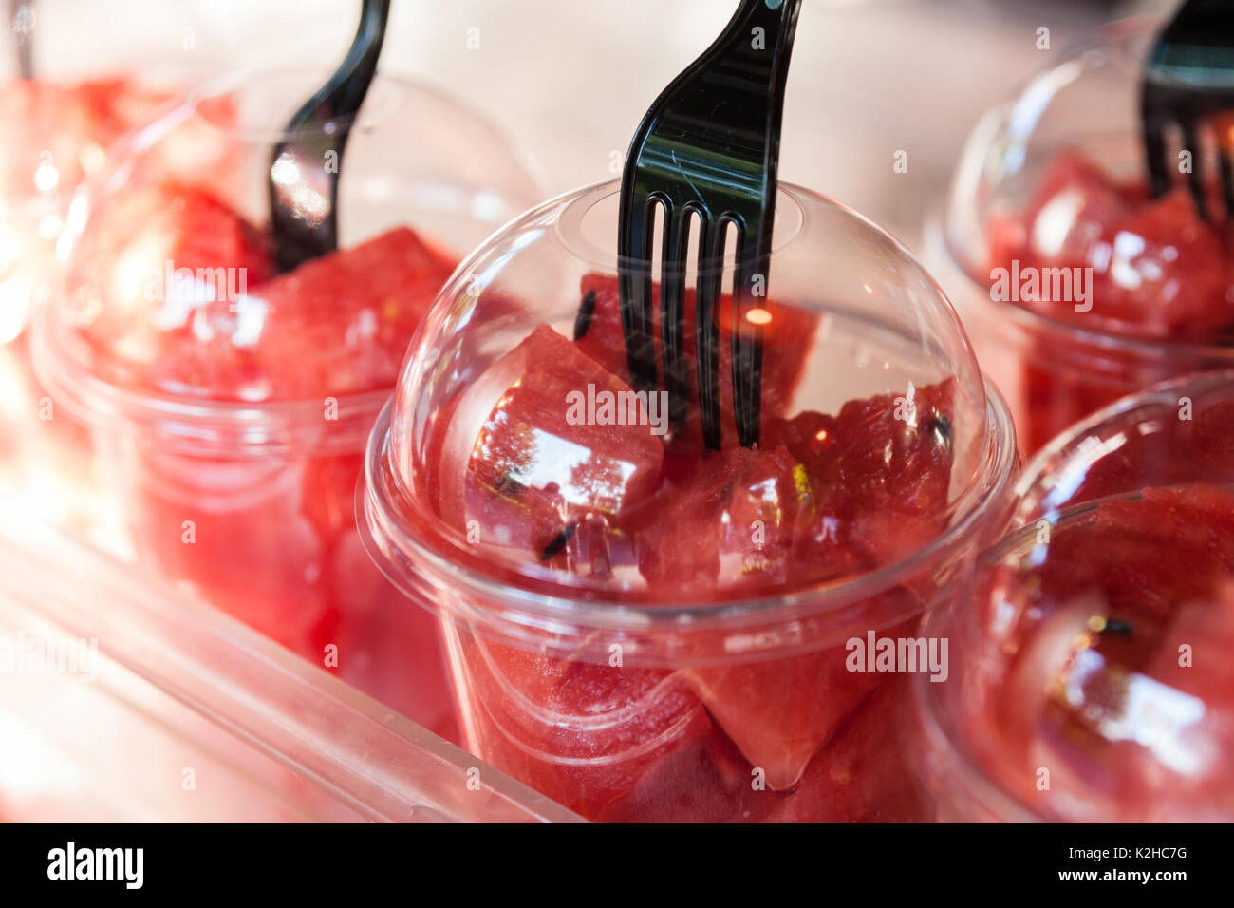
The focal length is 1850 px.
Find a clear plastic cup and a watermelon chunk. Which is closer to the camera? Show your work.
Clear plastic cup: pixel (267, 351), depth ≈ 34.5 cm
Watermelon chunk: pixel (801, 542), depth ≈ 27.4 cm
Compare the depths: 27.4 < 34.5
Answer: watermelon chunk
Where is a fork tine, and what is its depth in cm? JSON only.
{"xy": [710, 329], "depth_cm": 28.4}
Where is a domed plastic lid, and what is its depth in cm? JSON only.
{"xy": [642, 460], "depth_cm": 27.5}
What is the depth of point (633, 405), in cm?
28.0
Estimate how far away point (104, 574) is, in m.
0.347
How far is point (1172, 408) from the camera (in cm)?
30.6
